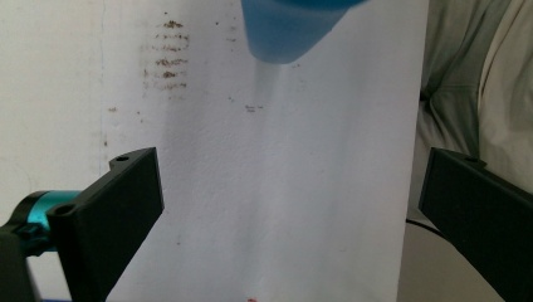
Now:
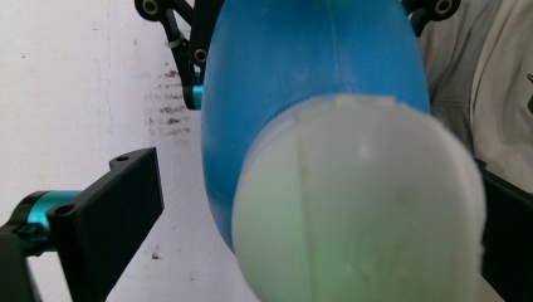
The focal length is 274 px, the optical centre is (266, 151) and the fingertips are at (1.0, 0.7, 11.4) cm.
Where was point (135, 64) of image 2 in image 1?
[132, 11]
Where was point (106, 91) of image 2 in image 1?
[99, 37]
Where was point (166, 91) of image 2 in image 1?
[164, 42]
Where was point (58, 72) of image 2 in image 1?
[49, 12]
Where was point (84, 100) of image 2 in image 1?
[76, 44]
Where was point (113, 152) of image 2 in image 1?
[104, 104]
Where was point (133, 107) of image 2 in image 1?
[127, 57]
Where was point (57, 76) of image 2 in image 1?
[47, 16]
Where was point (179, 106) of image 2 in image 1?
[176, 59]
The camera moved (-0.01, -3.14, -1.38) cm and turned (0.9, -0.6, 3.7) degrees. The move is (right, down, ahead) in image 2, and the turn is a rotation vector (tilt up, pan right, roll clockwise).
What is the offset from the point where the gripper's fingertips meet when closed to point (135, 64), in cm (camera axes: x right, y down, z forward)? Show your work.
Same point in image 1: (132, 11)
Lens distortion: small
Corrected for the turn = (132, 11) rotated by (-0.9, 0.6, -3.7) degrees = (128, 26)
Parallax in y = 26 - 64 = -38 px
Pixels from centre = 26 - 151 = -125 px
Depth = (focal length · move down - pixels from centre · move ahead) / parallax = (274 · (-3.14) - (-125) · (-1.38)) / (-38) = (-860.36 - 172.5) / (-38) = -1032.86 / (-38) = 27.2 cm
Right of the camera = (x - centre x) · depth / focal length = (135 - 266) · 27.2 / 274 = -13.0 cm
Down from the camera = (y - centre y) · depth / focal length = (64 - 151) · 27.2 / 274 = -8.6 cm
From the fingertips = (right, down, depth) - fingertips = (-13.0, -8.6, 27.2) - (1.0, 0.7, 11.4) = (-14.0, -9.3, 15.8) cm
If I closed now, would that point be between the fingertips? no
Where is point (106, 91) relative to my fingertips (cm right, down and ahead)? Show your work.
Same point in image 1: (99, 37)
Lens distortion: small
Corrected for the turn = (99, 37) rotated by (-0.9, 0.6, -3.7) degrees = (97, 53)
Parallax in y = 53 - 91 = -38 px
Pixels from centre = 53 - 151 = -98 px
Depth = (focal length · move down - pixels from centre · move ahead) / parallax = (274 · (-3.14) - (-98) · (-1.38)) / (-38) = (-860.36 - 135.24) / (-38) = -995.6 / (-38) = 26.2 cm
Right of the camera ≈ -15.5 cm
Down from the camera ≈ -5.8 cm
From the fingertips = (right, down, depth) - fingertips = (-15.5, -5.8, 26.2) - (1.0, 0.7, 11.4) = (-16.5, -6.5, 14.8) cm
If I closed now, would that point be between the fingertips? no
